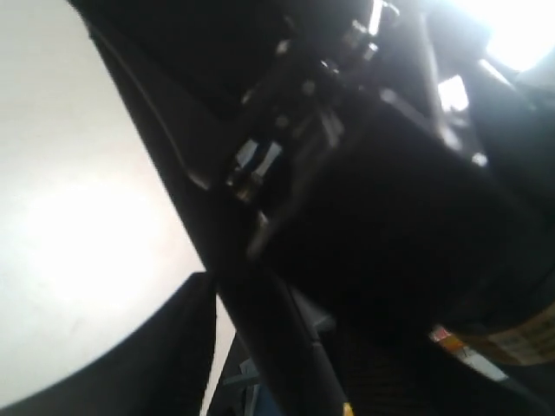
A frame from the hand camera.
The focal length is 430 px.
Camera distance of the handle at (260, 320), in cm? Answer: 10.6
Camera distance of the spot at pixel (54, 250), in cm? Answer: 37.3
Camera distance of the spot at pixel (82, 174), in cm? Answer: 46.1
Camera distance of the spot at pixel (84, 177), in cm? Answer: 46.1
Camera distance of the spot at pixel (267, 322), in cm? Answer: 10.6
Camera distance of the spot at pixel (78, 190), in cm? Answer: 44.1
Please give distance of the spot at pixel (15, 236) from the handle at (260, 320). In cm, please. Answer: 31.5
